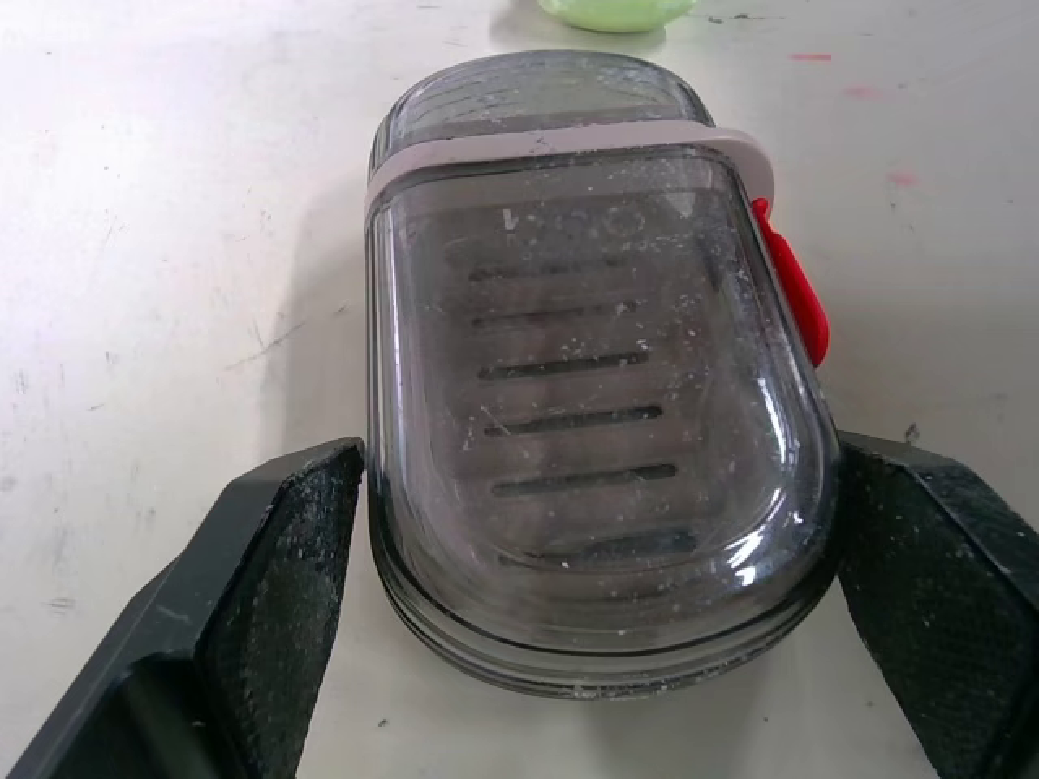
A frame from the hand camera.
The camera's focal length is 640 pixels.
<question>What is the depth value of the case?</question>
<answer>about 0.086 meters</answer>
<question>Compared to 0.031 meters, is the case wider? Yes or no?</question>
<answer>yes</answer>
